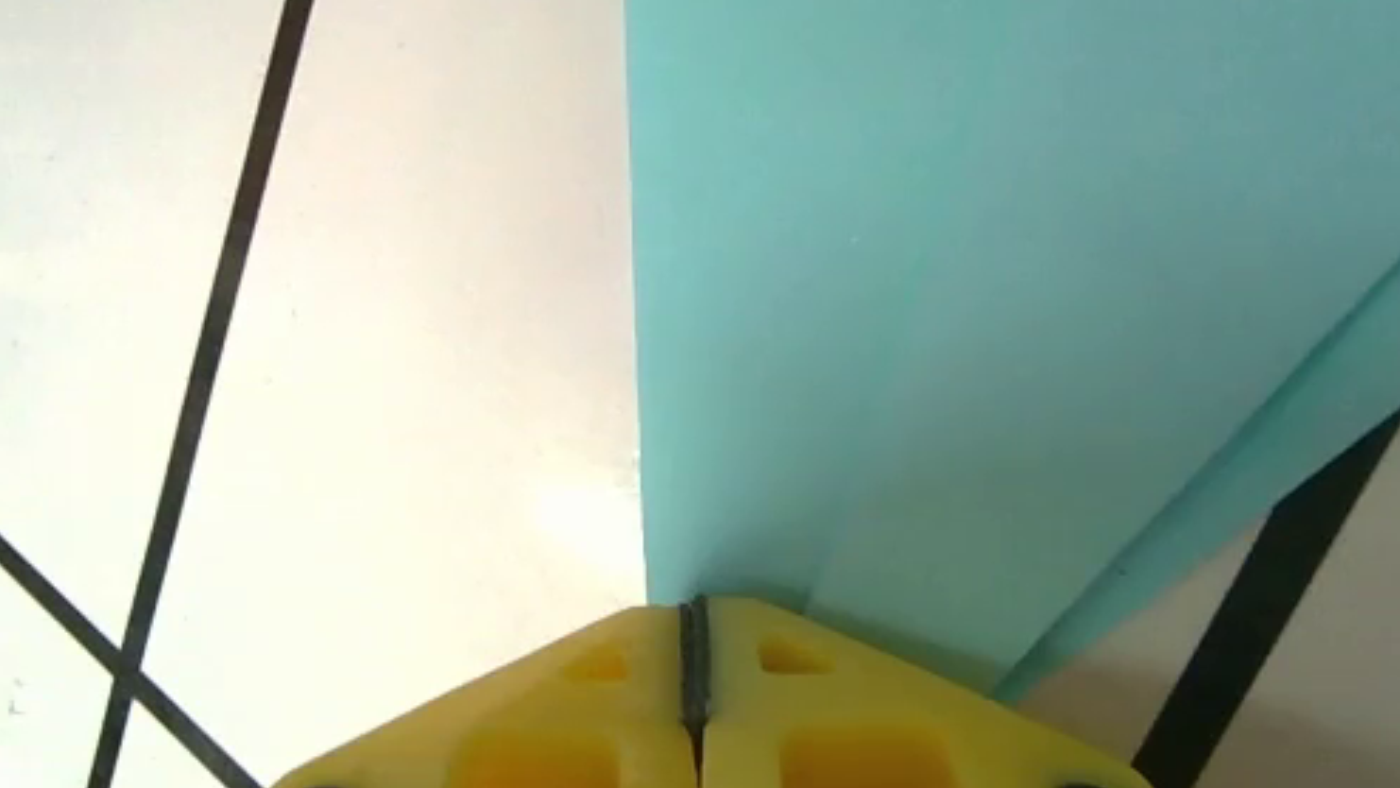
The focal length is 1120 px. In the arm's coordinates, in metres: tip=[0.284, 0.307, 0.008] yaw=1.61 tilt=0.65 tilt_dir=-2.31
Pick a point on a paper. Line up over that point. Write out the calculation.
Paper: at (1047, 77)
Going straight down, the gripper lands at: (702, 671)
Offset right in the picture ≈ 0.029 m
Offset up in the picture ≈ 0.046 m
Picture right, in the arm's axes = (cos(yaw), sin(yaw)) = (cos(1.61), sin(1.61)) = (-0.039, 0.999)
Picture up, in the arm's axes = (-sin(yaw), cos(yaw)) = (-0.999, -0.039)
Move = offset right * picture right + offset up * picture up = 0.029 * (-0.039, 0.999) + 0.046 * (-0.999, -0.039) = (-0.047, 0.027) m
New position = tip + move = (0.284, 0.307) + (-0.047, 0.027) = (0.237, 0.334) m
Distance to move = sqrt((-0.047)^2 + 0.027^2) = 0.054 m
Already lined up (within 0.02 m)? 0.054 >= 0.02, so no
